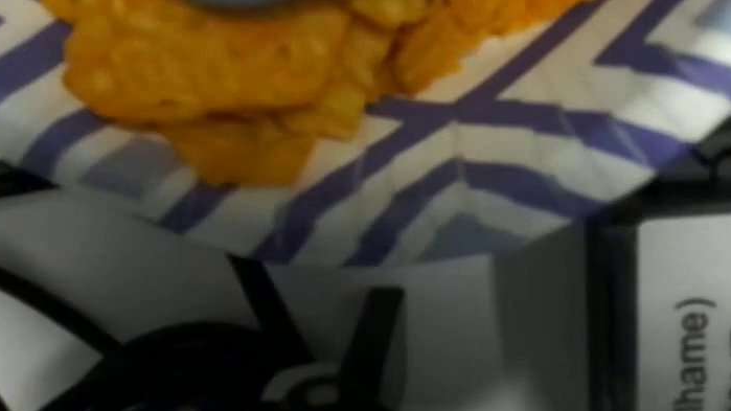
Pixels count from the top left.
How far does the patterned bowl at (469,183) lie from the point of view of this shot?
approximately 11.1cm

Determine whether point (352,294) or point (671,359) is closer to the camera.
point (671,359)

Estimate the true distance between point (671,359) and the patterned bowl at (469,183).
approximately 4.4cm

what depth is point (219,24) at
approximately 11.4cm

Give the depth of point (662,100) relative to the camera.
approximately 10.1cm

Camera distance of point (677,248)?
approximately 11.2cm

